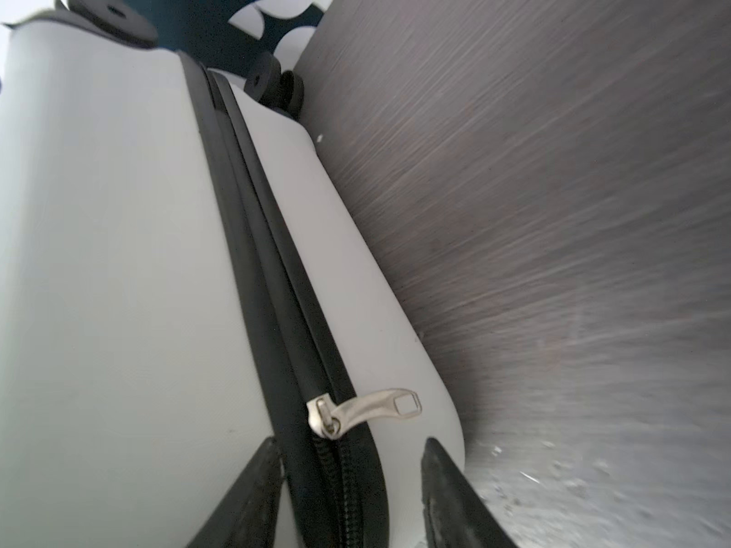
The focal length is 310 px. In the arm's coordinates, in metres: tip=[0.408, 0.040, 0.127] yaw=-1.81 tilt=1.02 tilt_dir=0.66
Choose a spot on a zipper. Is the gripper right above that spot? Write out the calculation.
Zipper: at (332, 419)
Going straight down, the gripper lands at: (512, 389)
Offset right in the image: about -0.016 m
Offset up in the image: about 0.003 m
Image right, in the arm's axes = (cos(yaw), sin(yaw)) = (cos(-1.81), sin(-1.81)) = (-0.237, -0.972)
Image up, in the arm's axes = (-sin(yaw), cos(yaw)) = (0.972, -0.237)
Move = offset right * image right + offset up * image up = -0.016 * (-0.237, -0.972) + 0.003 * (0.972, -0.237) = (0.007, 0.015) m
New position = tip + move = (0.408, 0.040) + (0.007, 0.015) = (0.415, 0.055) m
Distance to move = sqrt(0.007^2 + 0.015^2) = 0.017 m
Lined up (within 0.02 m)? 0.017 < 0.02, so yes
